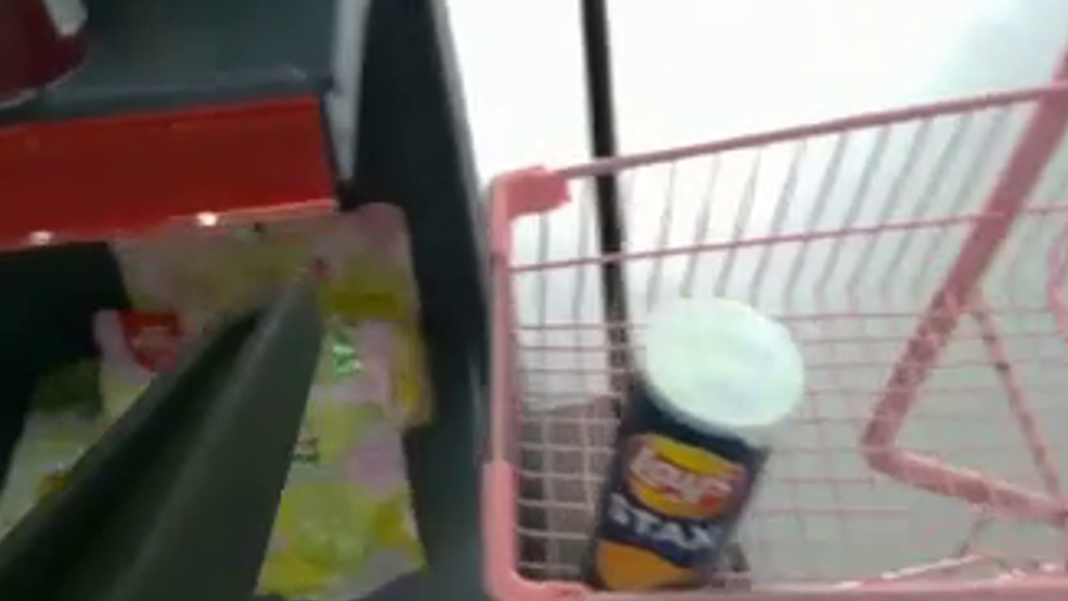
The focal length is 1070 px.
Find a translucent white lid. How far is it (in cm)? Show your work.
Position in the image: (723, 367)
Opposite edges: (641, 367), (801, 367)
Apparent span = 801 − 641 = 160 px
Real span ≈ 6.4 cm
Depth = focal length × real span / apparent span = 1070 × 6.4 / 160 = 42.8 cm
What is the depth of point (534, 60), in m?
1.92
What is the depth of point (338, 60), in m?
0.36
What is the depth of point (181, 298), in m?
0.64
